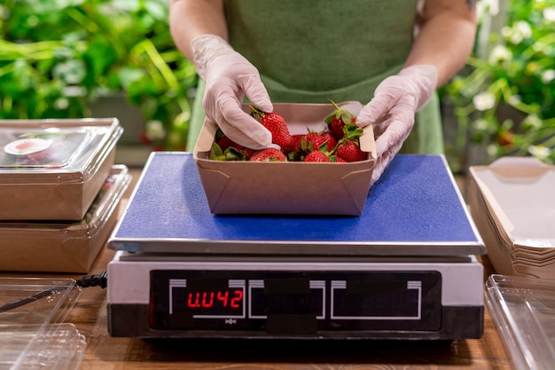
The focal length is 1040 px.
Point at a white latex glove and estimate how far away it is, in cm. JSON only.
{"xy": [396, 110], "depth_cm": 113.7}
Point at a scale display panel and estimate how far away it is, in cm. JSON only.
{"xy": [296, 302], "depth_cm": 91.0}
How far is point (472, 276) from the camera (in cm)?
90.5
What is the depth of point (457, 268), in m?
0.902
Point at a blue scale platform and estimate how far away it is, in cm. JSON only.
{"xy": [379, 229], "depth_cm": 93.4}
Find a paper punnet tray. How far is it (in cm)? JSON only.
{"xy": [287, 175], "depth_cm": 92.0}
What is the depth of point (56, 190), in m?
1.026
